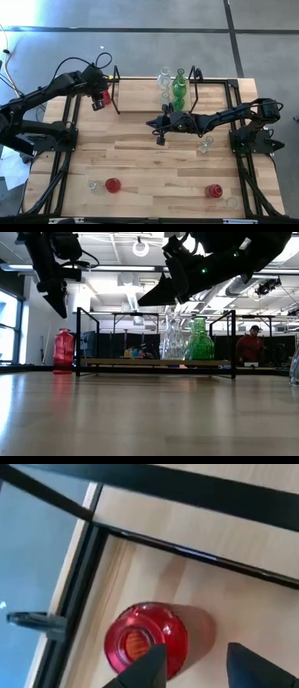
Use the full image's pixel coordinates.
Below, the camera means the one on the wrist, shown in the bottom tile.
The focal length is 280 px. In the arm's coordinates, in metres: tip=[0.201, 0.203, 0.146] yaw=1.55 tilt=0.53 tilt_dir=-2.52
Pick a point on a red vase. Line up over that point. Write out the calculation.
Red vase: pixel (148, 637)
Where the gripper would land: (243, 640)
Error right in the picture ~ -0.038 m
Error up in the picture ~ 0.006 m
Picture right, in the arm's axes = (cos(yaw), sin(yaw)) = (cos(1.55), sin(1.55)) = (0.021, 1.000)
Picture up, in the arm's axes = (-sin(yaw), cos(yaw)) = (-1.000, 0.021)
Move = error right * picture right + error up * picture up = -0.038 * (0.021, 1.000) + 0.006 * (-1.000, 0.021) = (-0.007, -0.038) m
Goal = tip + move = (0.201, 0.203) + (-0.007, -0.038) = (0.194, 0.165) m
Distance to move = sqrt((-0.007)**2 + (-0.038)**2) = 0.039 m
Already lined up (within 0.02 m)? 0.039 >= 0.02, so no
